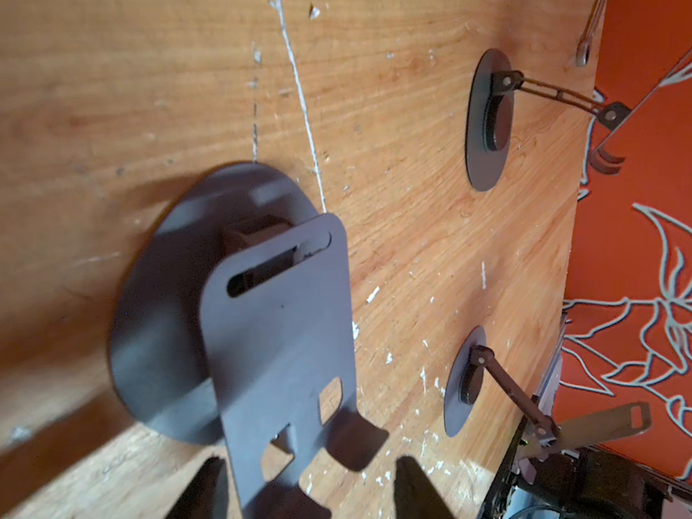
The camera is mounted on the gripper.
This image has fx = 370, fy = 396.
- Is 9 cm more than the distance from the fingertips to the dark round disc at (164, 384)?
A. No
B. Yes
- B
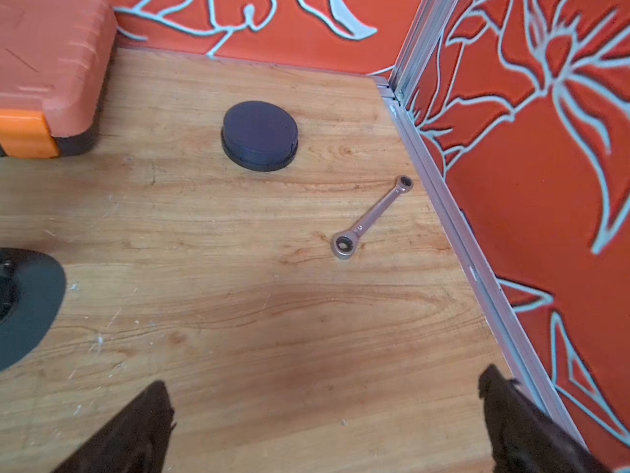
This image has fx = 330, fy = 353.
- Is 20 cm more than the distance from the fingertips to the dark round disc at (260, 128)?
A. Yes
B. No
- B
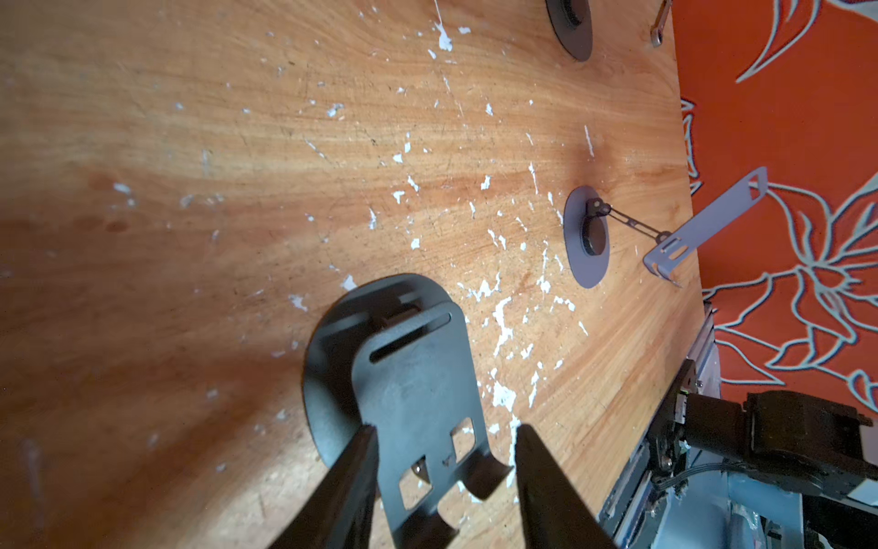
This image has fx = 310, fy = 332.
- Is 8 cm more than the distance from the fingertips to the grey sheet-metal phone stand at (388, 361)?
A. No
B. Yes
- B
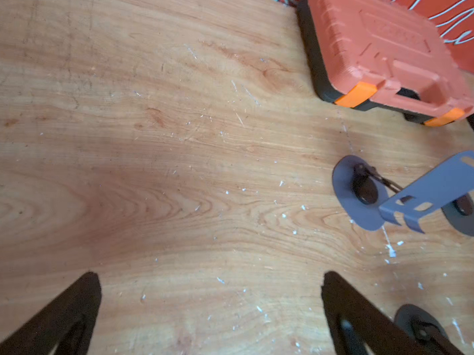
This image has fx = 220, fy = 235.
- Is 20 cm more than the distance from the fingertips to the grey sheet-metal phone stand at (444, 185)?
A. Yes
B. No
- B
